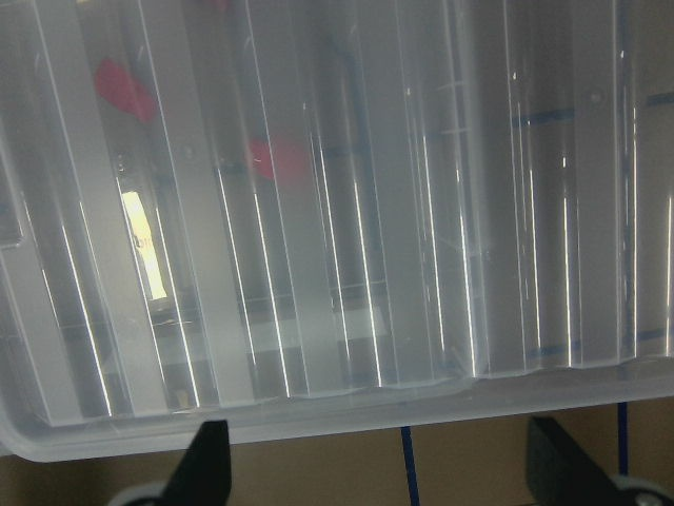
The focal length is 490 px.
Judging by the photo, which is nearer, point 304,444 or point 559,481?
point 559,481

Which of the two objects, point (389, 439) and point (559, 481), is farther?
point (389, 439)

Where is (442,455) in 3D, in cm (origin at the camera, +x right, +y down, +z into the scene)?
(11.1, 22.9, 54.1)

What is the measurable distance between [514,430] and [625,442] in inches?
4.99

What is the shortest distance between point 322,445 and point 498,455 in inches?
7.72

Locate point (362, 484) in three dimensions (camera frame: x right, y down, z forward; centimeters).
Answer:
(2.2, 26.5, 54.9)

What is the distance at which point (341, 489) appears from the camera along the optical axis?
0.550 meters

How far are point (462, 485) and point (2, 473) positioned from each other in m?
0.519

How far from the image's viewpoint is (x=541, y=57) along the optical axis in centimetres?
45.1

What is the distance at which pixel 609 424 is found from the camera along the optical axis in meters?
0.535

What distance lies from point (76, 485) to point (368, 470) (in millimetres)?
330

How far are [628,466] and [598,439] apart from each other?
5.2 cm

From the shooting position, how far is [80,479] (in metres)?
0.545

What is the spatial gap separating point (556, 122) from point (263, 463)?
18.45 inches

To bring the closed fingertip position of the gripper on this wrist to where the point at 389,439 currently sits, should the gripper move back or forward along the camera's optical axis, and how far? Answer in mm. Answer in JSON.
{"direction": "forward", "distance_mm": 378}

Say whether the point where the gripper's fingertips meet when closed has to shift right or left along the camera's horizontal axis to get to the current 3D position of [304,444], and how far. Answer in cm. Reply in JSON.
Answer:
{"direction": "left", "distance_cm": 5.3}

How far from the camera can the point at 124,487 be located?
54.7 cm

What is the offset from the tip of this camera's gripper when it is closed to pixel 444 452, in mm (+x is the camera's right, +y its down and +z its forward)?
(102, 165, 381)

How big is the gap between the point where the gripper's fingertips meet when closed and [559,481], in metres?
0.057

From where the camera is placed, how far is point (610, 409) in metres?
0.532

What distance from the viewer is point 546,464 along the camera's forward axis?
13.2cm

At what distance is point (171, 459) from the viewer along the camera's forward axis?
538 millimetres

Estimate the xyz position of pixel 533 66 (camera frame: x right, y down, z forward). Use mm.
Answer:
(177, -170, 453)

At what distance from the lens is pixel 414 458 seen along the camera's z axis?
54.2cm
